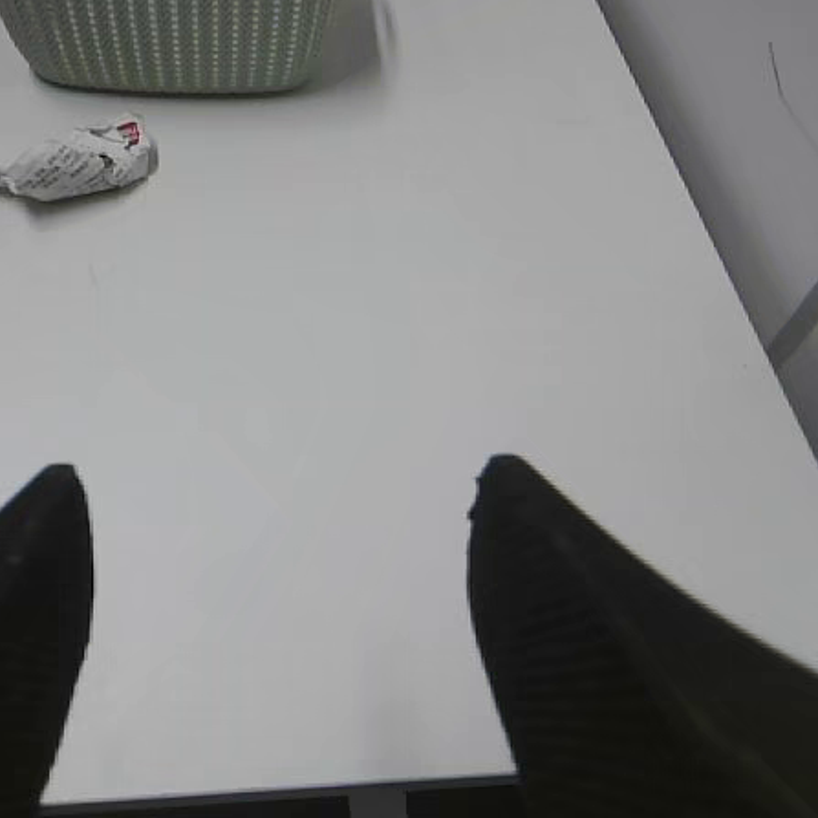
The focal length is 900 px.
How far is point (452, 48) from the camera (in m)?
0.552
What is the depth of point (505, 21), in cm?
57.2
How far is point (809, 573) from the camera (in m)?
0.354
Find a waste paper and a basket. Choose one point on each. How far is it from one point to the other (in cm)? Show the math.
Waste paper: pixel (75, 165), depth ≈ 44.6 cm
Basket: pixel (163, 15), depth ≈ 46.4 cm
Difference across the image ≈ 9.1 cm
Depth difference = 46.4 − 44.6 = 1.8 cm
Total distance = √(difference across the image² + depth difference²) = √(9.1² + 1.8²) = 9.3 cm
